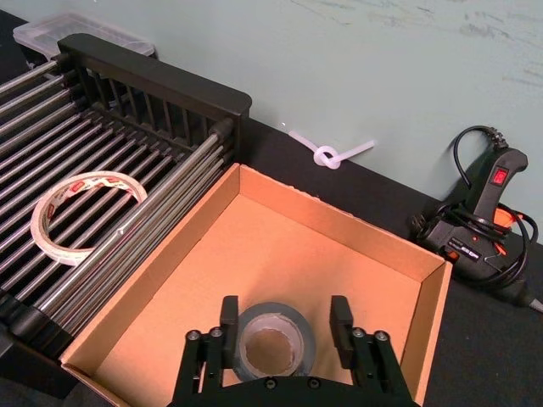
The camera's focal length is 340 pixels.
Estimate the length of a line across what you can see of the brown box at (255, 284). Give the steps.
Physical size ≈ 23.3 cm
Opposite edges: (123, 286), (448, 282)
Size in pixels = sqrt((448 - 123)^2 + (286 - 282)^2) = 325 px
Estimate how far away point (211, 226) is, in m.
0.307
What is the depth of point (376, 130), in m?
0.333
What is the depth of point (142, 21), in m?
0.402
